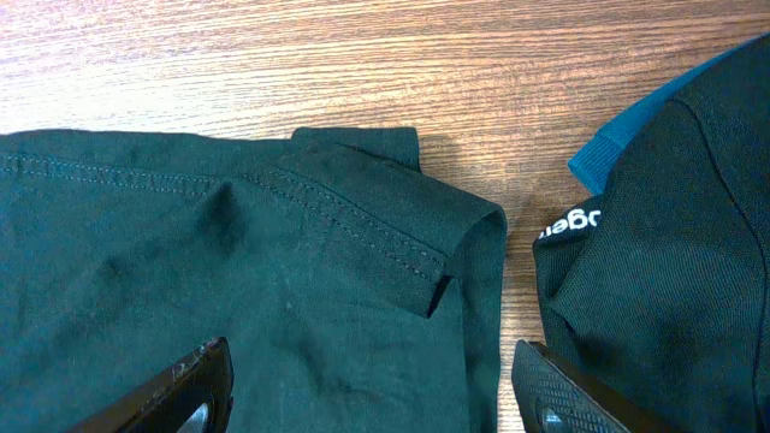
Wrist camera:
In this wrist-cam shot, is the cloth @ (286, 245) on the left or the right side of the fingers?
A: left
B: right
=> A: left
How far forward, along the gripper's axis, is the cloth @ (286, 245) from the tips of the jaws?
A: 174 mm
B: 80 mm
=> B: 80 mm
